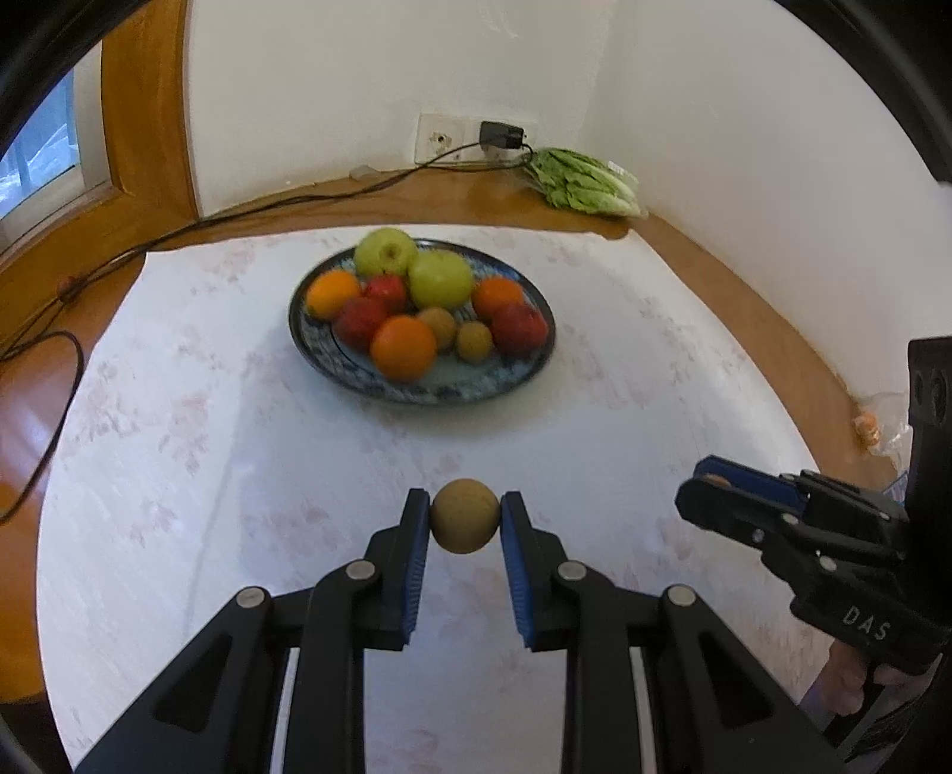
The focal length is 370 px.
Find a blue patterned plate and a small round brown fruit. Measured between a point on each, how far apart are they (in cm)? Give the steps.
Blue patterned plate: at (454, 383), depth ≈ 21.0 cm
Small round brown fruit: at (464, 511), depth ≈ 11.3 cm
Difference across the image ≈ 4.7 cm
Depth difference = 21.0 - 11.3 = 9.7 cm
Straight-line distance = sqrt(difference across the image^2 + depth difference^2) = sqrt(4.7^2 + 9.7^2) = 10.8 cm
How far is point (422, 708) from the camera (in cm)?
11.1
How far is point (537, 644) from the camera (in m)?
0.07
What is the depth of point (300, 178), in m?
0.39
